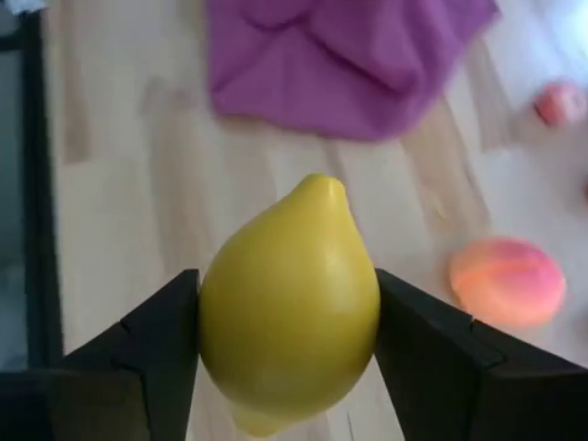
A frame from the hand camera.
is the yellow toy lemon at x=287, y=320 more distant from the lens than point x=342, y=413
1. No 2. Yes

1

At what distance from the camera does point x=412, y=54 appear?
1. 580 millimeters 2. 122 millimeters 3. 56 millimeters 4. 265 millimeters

4

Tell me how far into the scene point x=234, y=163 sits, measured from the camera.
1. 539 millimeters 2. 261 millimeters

2

